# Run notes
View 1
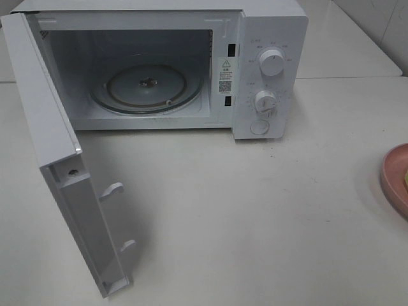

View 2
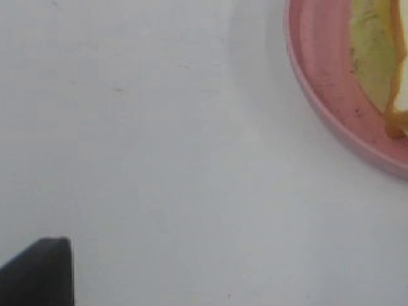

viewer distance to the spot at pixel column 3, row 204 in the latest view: 37 cm
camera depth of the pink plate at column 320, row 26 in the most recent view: 40 cm
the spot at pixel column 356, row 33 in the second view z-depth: 39 cm
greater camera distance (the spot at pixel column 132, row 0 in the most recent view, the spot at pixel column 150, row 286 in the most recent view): the spot at pixel column 132, row 0 in the most recent view
